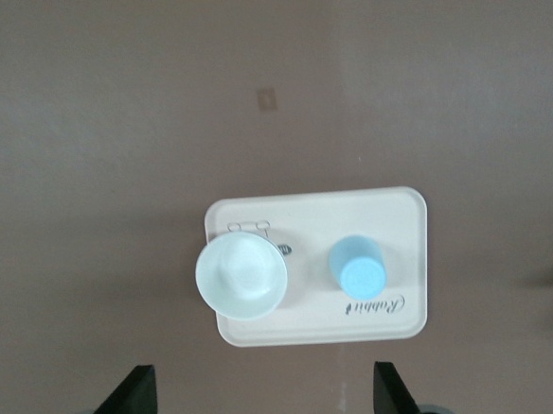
**Which way is the light blue cup, left or right of the gripper jaws?**
Right!

**The light blue cup: still ahead of the fingertips after they advance 60 cm in the direction they face? Yes or no?**
no

